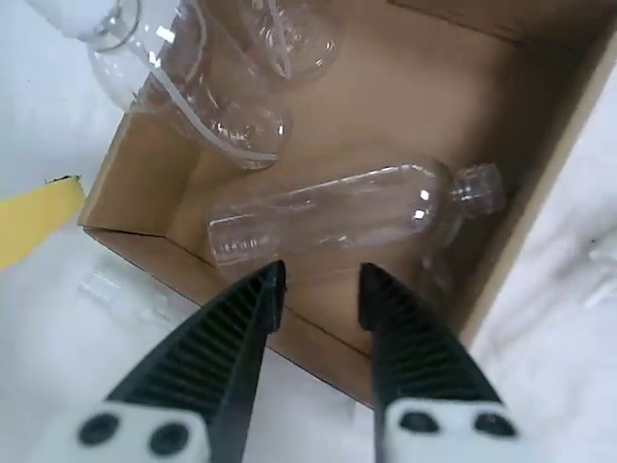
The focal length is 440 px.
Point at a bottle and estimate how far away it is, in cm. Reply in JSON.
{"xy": [382, 216], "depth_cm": 20.1}
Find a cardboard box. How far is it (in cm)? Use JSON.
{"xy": [453, 92], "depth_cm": 19.9}
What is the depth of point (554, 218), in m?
0.181
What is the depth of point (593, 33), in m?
0.164
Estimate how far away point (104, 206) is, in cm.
18.7
